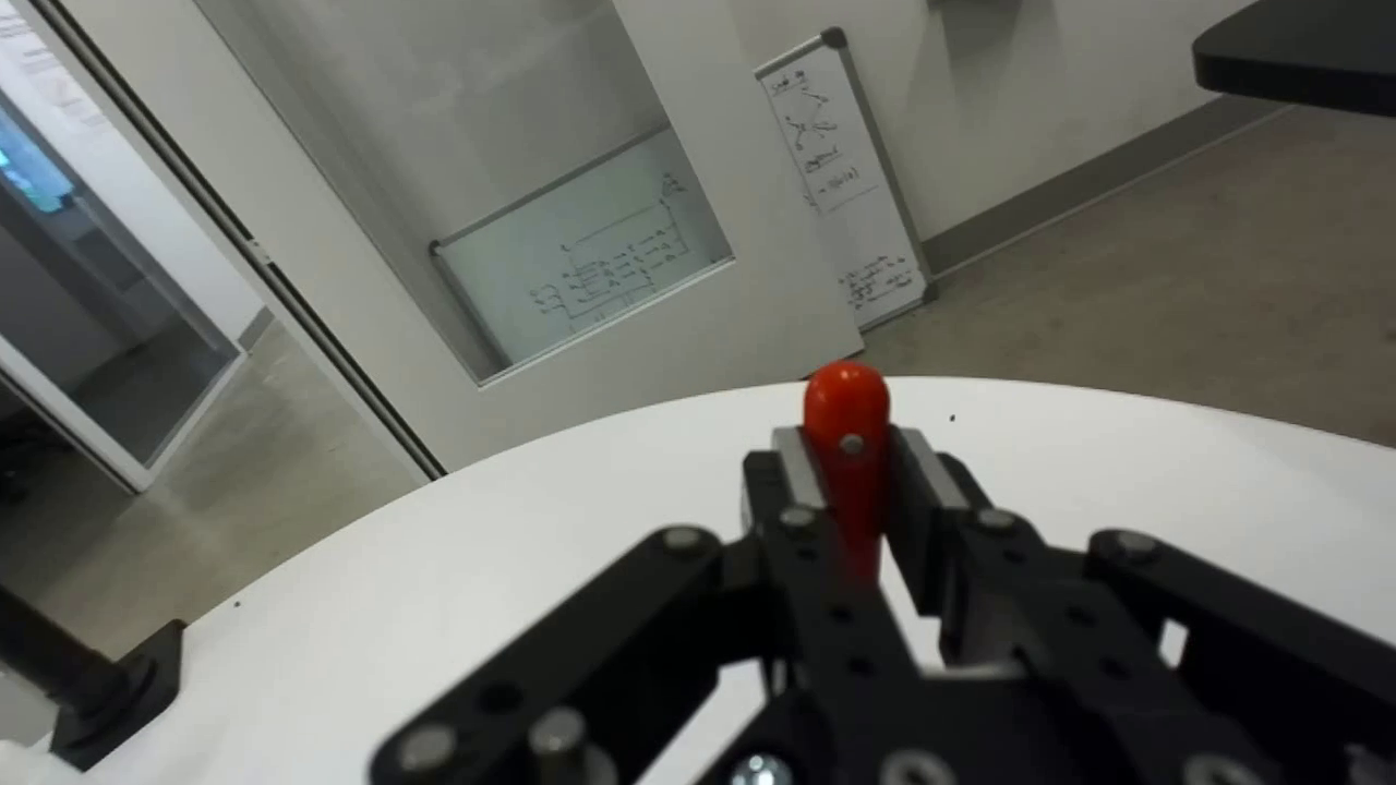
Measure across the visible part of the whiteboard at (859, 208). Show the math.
True size ≈ 61.6 cm
Opposite edges: (796, 47), (900, 311)
Size in pixels = √((900 − 796)² + (311 − 47)²) = 284 px
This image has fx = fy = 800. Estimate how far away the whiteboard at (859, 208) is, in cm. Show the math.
Distance from the camera = focal length × true size / size in pixels = 800 × 61.6 / 284 = 173.5 cm
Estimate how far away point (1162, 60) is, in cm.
167.6
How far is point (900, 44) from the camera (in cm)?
161.2
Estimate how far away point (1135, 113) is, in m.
1.735
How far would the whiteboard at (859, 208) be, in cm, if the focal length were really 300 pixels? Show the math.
Distance from the camera = focal length × true size / size in pixels = 300 × 61.6 / 284 = 65.1 cm
